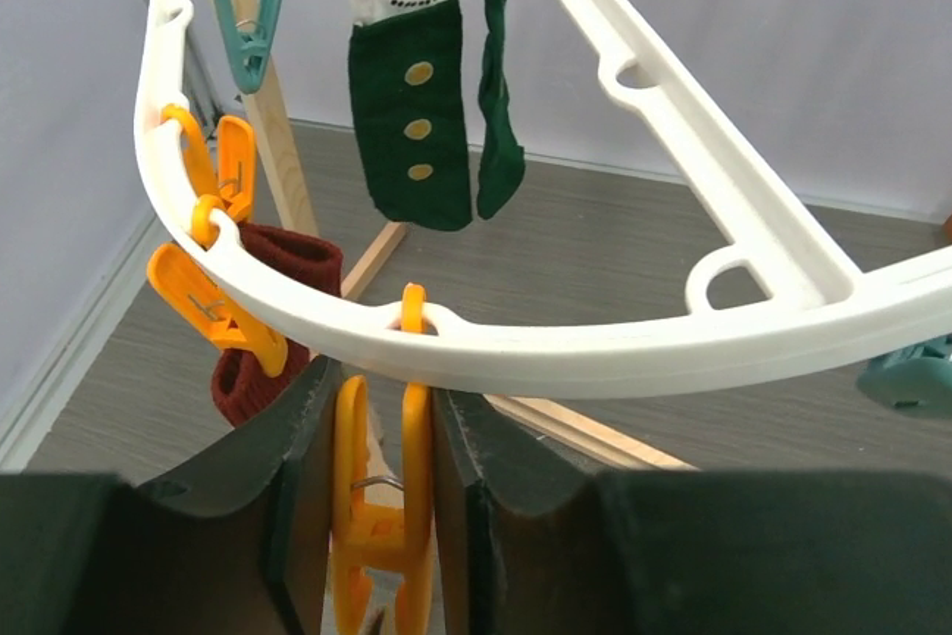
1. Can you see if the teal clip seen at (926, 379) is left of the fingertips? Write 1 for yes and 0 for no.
0
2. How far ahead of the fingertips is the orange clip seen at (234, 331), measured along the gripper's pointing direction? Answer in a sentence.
The approach depth from the fingertips to the orange clip seen at (234, 331) is about 32mm.
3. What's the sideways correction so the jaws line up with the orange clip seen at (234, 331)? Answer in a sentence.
Seen from the wrist camera, the orange clip seen at (234, 331) is offset from the fingertips by 44mm to the left.
